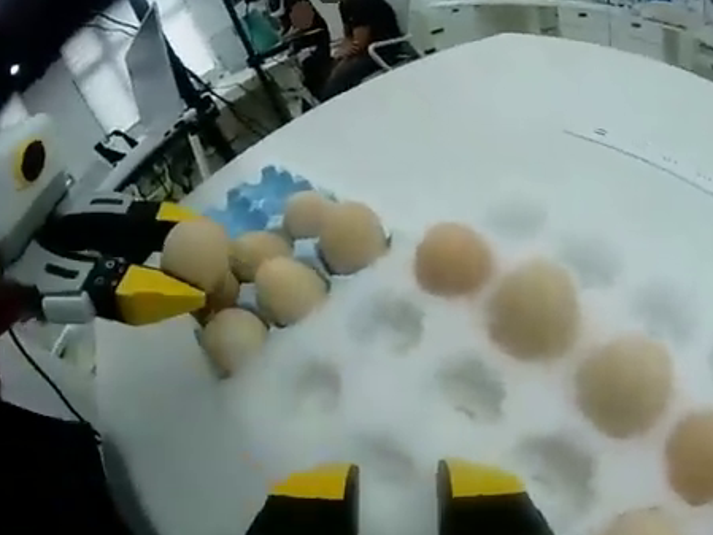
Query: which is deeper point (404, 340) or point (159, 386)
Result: point (159, 386)
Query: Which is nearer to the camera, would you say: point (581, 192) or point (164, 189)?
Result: point (581, 192)
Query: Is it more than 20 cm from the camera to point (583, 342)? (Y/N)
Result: N
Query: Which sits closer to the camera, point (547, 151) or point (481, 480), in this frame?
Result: point (481, 480)
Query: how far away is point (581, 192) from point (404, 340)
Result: about 19.9 cm
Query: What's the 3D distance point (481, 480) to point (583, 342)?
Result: about 8.2 cm
